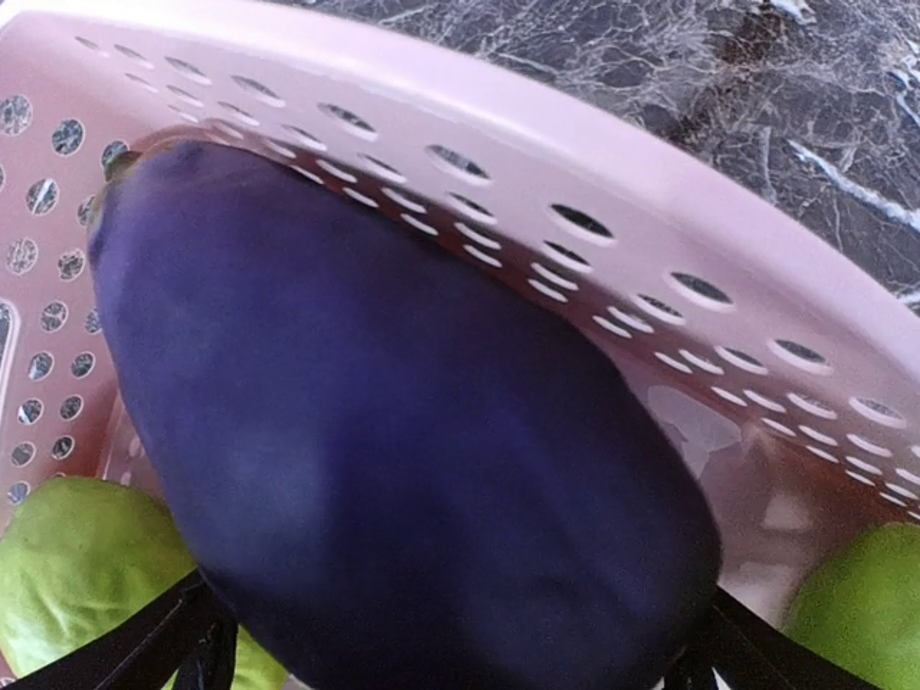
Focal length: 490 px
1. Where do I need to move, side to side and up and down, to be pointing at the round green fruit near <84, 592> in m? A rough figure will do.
0.09 to the left, 0.00 down
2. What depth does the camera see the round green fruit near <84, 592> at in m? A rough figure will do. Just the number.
0.09
